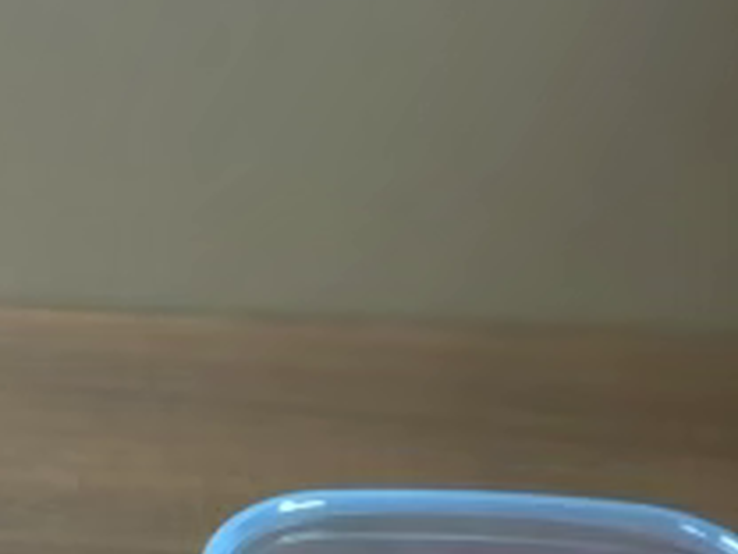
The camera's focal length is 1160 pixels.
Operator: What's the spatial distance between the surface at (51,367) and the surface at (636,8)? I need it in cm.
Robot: Around 34 centimeters, point to point.
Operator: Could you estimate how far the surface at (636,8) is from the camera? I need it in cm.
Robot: I'd estimate 60 centimeters.
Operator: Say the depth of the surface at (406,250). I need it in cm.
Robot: 63 centimeters or so.
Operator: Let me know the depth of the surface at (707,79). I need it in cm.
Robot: Somewhere near 62 centimeters.
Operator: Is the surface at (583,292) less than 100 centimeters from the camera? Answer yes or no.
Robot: Yes
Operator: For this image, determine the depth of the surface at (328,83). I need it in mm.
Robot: I'd say 597 millimeters.
